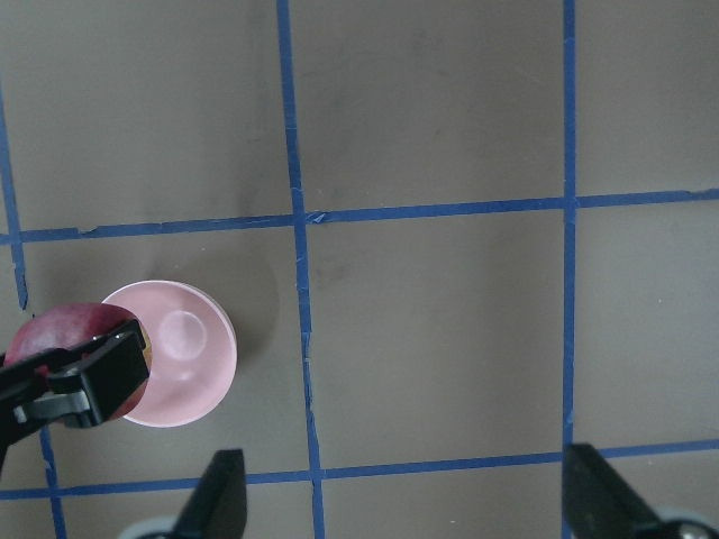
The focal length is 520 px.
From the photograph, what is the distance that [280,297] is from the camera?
1.514 feet

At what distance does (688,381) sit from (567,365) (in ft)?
0.382

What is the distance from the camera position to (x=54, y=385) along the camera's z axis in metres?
0.278

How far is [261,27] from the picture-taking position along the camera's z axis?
426 millimetres

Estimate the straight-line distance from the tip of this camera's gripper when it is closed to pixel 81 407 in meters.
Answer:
0.202

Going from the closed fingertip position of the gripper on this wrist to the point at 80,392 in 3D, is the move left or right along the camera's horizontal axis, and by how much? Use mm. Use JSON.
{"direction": "left", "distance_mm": 163}

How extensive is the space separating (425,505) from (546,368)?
17.4 centimetres

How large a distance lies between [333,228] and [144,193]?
163 millimetres

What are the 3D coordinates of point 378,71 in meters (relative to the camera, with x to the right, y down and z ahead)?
(0.014, -0.167, 0.434)

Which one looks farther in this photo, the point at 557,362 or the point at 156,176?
the point at 557,362

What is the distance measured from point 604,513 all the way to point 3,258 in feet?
1.628

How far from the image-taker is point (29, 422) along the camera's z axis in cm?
27.6

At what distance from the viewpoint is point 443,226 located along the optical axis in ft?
1.495

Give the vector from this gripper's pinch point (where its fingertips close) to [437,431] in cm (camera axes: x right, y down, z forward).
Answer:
(5.9, 9.1, 32.5)

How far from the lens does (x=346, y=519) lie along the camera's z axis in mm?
496

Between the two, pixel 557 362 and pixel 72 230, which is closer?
pixel 72 230

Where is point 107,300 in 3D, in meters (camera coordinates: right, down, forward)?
(-0.196, 0.022, 0.402)

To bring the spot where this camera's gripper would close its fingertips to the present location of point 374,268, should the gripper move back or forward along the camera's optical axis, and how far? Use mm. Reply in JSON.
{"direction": "forward", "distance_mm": 299}

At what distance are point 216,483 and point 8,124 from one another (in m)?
0.438

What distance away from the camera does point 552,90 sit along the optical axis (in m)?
0.440

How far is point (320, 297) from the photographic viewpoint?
0.462m

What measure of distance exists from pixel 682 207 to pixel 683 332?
0.115 m

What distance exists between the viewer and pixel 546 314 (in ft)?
1.544

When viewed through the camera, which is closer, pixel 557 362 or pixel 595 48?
pixel 595 48

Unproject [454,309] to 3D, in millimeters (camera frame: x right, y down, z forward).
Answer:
(84, 34, 467)
